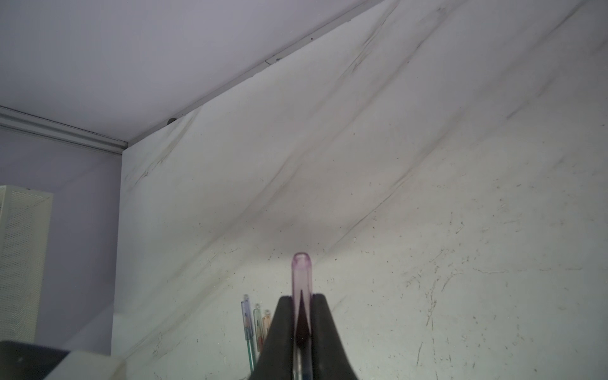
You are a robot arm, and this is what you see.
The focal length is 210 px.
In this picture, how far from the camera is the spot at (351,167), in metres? about 0.269 metres
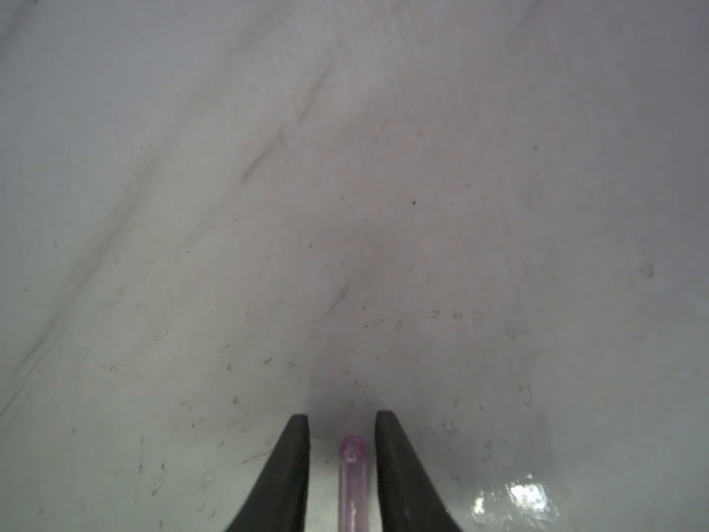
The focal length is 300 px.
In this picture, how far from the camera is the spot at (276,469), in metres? about 0.070 metres
